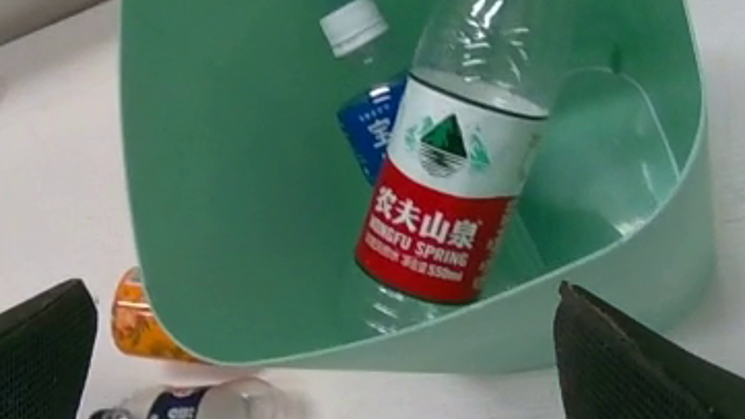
<question>How much approach distance remains between the fingertips and the mint-green bin near (252, 77) (cm)?</question>
<answer>21.4</answer>
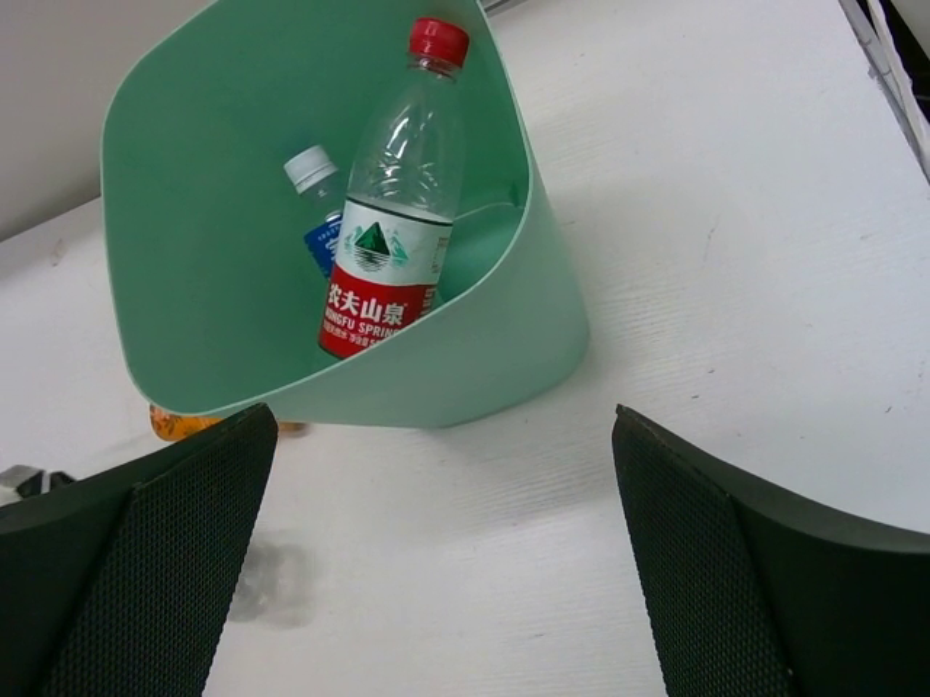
<question>How much approach distance remains between the fingertips and the red cap near (439, 42) (cm)?</question>
<answer>23.8</answer>
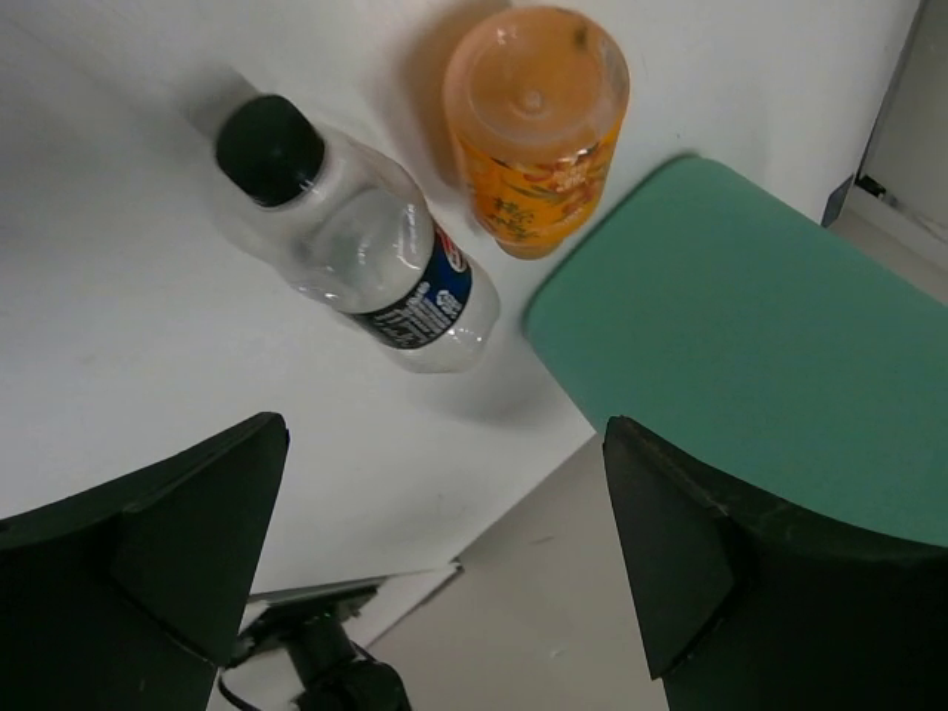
<question>How much approach distance remains between the fingertips and the stubby orange bottle near (536, 126) (cm)?</question>
<answer>10.3</answer>
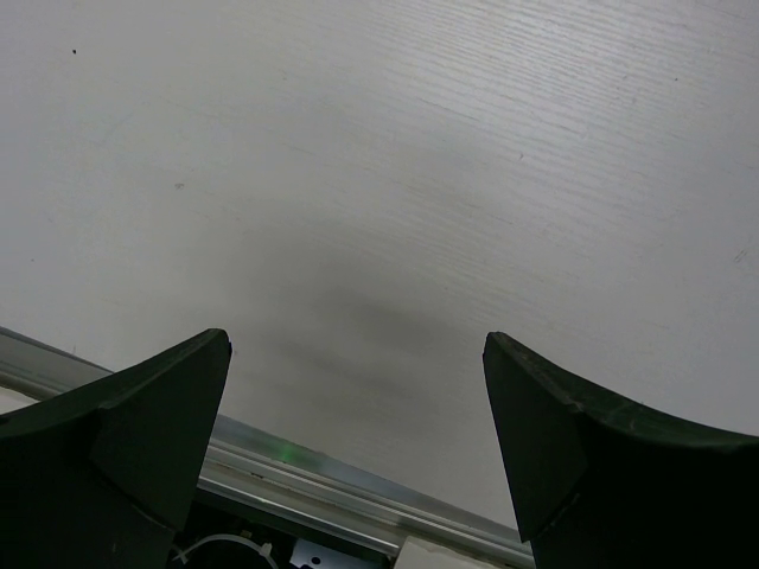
<question>How much approach distance remains between the fingertips and the aluminium rail near (345, 480) (cm)?</question>
<answer>1.7</answer>
